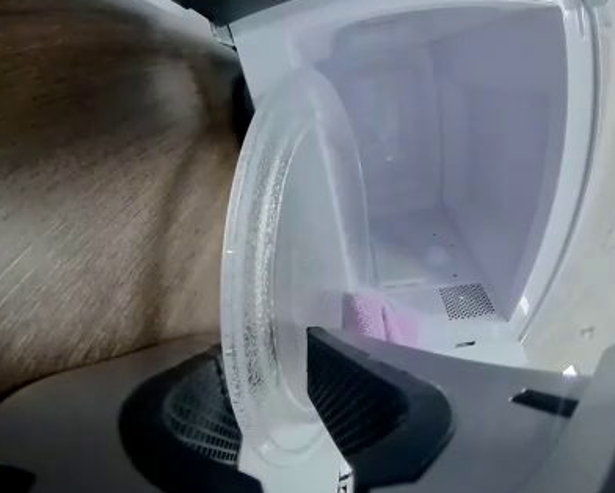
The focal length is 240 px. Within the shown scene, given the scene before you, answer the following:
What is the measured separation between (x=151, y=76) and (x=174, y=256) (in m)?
0.077

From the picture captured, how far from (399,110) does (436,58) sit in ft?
0.324

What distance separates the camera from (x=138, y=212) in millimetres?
70

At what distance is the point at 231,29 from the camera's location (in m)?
0.096

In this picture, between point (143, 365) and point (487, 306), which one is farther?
point (487, 306)

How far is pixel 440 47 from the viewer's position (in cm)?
23.7

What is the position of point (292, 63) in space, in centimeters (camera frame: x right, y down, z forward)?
(-0.6, -10.1, 10.8)

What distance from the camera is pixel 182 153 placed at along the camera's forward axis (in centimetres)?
9.2

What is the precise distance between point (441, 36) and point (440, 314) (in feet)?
1.104

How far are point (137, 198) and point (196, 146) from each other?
0.153 ft

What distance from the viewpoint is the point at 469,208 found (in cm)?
32.1

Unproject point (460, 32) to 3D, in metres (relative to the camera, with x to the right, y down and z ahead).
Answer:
(0.178, -0.227, 0.178)

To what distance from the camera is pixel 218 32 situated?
0.087 m

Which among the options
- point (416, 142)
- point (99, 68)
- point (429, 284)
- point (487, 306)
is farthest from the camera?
point (416, 142)

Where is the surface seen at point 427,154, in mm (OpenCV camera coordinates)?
(206, -150, 364)

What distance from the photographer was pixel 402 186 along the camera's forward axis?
15.97 inches

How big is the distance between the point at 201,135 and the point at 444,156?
1.250ft

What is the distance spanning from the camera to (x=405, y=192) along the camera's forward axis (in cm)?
41.0

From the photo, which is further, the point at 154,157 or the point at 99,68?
the point at 154,157

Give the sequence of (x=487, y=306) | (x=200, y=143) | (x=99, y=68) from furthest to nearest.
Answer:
(x=487, y=306) > (x=200, y=143) > (x=99, y=68)

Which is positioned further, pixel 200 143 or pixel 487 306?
pixel 487 306

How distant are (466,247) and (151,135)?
0.382 metres

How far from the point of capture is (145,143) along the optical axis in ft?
0.233
